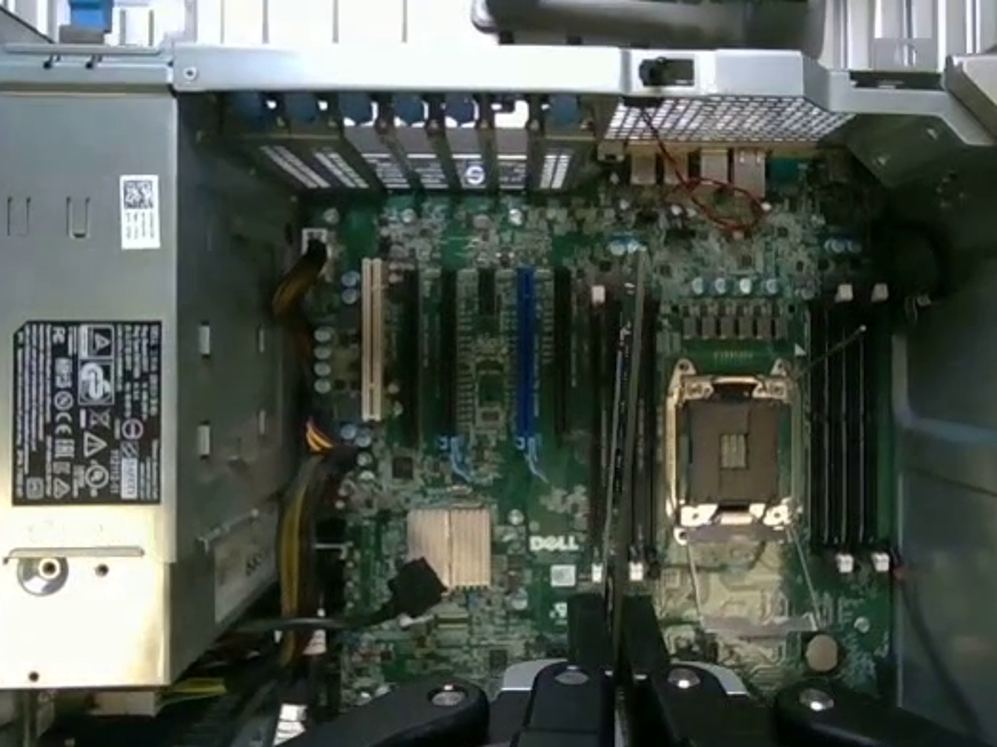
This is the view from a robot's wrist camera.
The photo places the CPU socket at a depth of 0.418 metres.
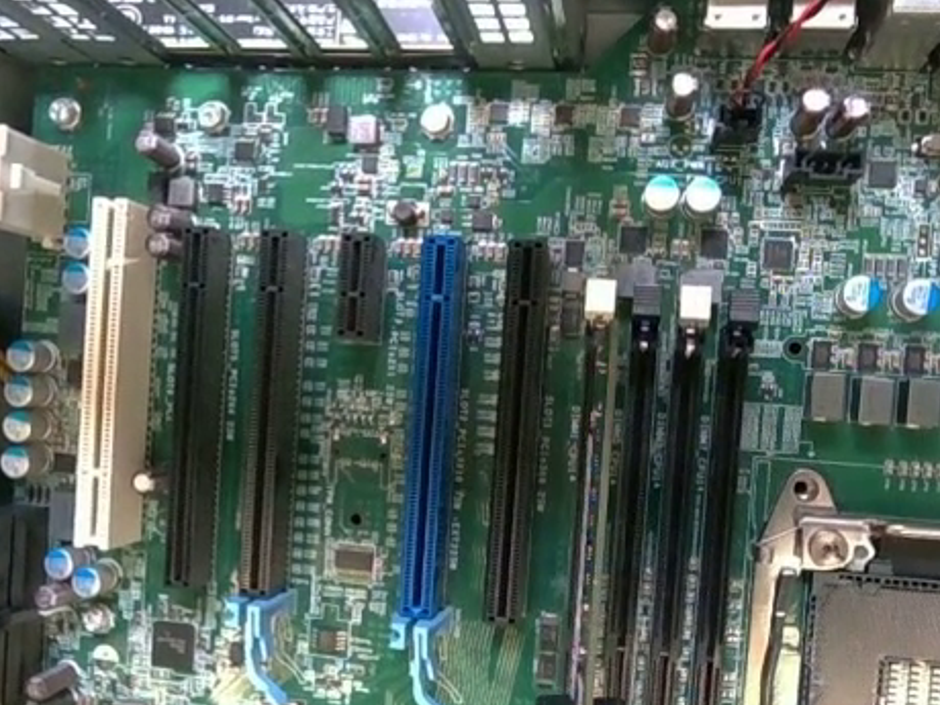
The photo places the motherboard at a depth of 0.197 metres.
